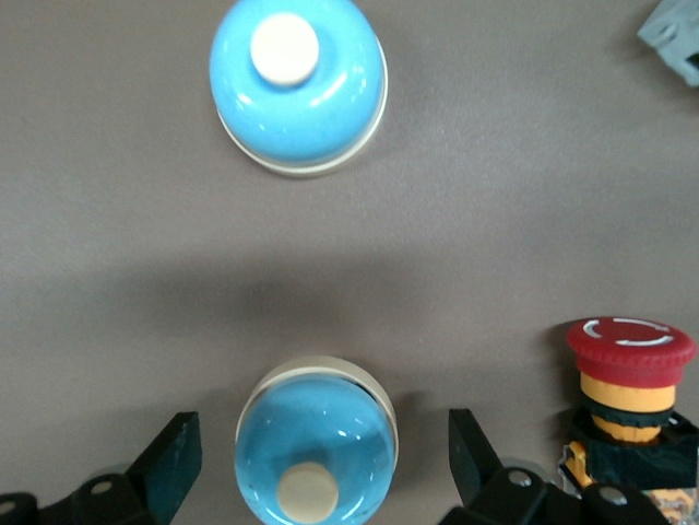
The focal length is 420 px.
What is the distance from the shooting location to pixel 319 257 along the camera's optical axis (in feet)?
0.551

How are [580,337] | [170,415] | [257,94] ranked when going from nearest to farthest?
[257,94], [580,337], [170,415]

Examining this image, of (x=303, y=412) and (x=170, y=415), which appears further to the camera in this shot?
(x=170, y=415)

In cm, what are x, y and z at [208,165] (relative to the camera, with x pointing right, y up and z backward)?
(-5.6, 3.9, -16.5)

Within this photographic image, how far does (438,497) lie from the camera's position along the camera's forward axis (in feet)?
0.579

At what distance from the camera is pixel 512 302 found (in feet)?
0.552

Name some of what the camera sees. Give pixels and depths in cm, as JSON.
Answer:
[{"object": "blue bell", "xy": [317, 432], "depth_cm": 14.2}]

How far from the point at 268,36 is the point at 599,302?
15.4cm

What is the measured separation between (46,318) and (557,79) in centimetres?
22.4

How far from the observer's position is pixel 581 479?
0.158 metres

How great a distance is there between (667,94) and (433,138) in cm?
9.1

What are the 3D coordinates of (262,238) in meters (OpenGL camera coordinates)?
(-0.035, 0.010, -0.168)

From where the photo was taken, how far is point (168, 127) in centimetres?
16.4

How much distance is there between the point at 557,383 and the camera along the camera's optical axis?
17.1 cm

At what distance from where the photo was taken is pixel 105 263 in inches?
6.65

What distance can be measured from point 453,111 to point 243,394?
141 mm

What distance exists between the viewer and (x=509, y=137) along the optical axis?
16.3 cm
